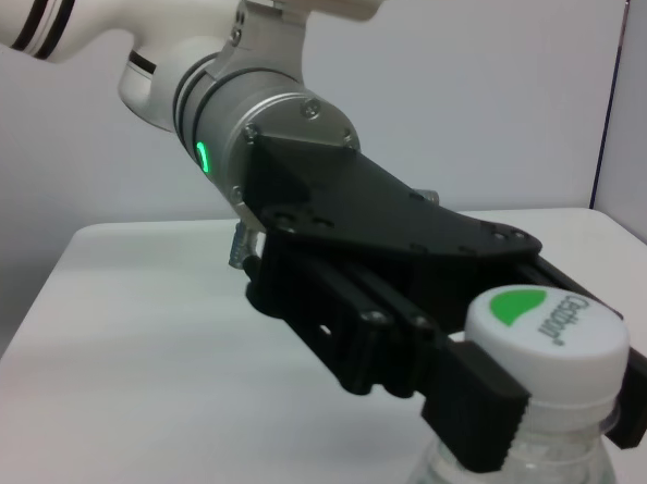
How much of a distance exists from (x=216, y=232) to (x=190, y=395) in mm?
290

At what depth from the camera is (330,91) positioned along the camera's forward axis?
2.336ft

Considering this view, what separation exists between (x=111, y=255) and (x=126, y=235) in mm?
48

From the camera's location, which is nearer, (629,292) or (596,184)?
(629,292)

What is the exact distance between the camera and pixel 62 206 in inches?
28.67

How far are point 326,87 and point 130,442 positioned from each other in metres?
0.430

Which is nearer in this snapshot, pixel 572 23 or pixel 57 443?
pixel 57 443

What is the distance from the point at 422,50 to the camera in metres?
0.705

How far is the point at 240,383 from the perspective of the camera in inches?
18.82

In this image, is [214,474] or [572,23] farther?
[572,23]

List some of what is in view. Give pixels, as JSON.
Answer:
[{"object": "cap", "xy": [546, 326]}]

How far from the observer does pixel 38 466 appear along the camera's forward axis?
40.0 cm

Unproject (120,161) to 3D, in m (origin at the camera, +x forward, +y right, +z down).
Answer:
(0.715, -0.219, -0.087)

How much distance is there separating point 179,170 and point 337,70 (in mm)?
203

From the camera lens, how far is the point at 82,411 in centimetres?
44.9

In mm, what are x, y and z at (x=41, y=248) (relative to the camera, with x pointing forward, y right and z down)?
(746, -315, 7)

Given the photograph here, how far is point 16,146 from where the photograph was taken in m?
0.695

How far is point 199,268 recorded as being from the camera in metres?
0.648
